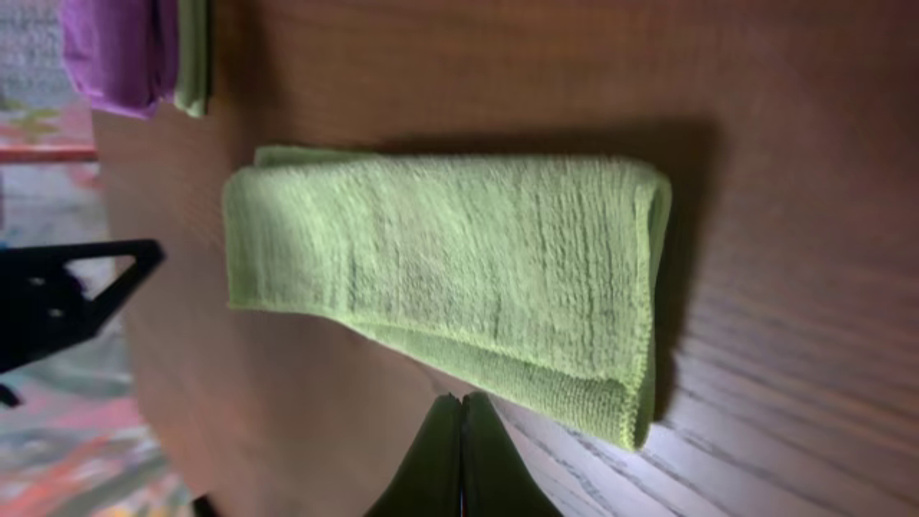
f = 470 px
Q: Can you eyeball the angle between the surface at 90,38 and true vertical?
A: 78 deg.
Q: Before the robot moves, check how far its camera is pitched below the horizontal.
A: 46 deg.
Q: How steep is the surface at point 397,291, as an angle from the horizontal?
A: 4 deg.
